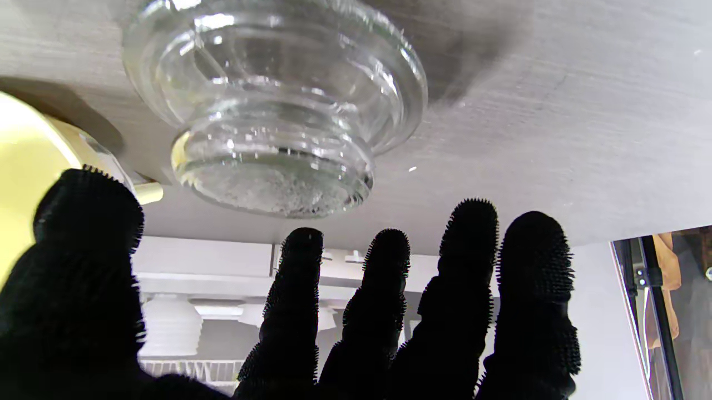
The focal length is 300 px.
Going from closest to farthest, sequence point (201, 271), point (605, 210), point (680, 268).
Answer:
point (605, 210) < point (201, 271) < point (680, 268)

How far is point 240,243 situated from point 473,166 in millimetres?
429

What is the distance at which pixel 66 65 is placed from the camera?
0.378 feet

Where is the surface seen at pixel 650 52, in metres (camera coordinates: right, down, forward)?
(0.100, -0.053, 0.098)

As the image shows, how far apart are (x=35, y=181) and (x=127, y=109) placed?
0.092m

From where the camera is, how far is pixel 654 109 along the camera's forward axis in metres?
0.127

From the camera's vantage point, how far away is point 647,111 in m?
0.128

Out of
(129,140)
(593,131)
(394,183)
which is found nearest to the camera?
(593,131)

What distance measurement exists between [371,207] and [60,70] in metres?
0.227

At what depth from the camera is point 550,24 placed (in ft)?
0.296

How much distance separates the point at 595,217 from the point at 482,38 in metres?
0.291

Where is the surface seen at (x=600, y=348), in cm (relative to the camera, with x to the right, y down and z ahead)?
(41.5, 22.2, 49.2)

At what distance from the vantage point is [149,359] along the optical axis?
0.426 m

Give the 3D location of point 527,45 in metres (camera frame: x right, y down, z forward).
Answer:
(0.058, -0.054, 0.098)

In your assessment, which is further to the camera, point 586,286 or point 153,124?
point 586,286

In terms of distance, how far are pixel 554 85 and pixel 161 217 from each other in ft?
1.328

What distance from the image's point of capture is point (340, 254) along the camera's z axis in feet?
1.824

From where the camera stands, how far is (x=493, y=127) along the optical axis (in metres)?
0.146

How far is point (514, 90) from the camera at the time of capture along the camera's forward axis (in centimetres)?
12.0

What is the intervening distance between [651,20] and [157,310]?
0.558 meters

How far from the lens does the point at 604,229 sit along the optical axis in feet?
1.129

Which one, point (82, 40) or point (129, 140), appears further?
point (129, 140)
